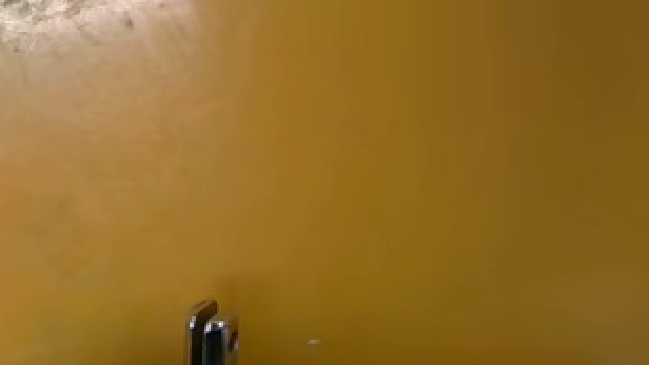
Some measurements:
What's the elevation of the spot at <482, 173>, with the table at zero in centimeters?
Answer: 0.0 cm
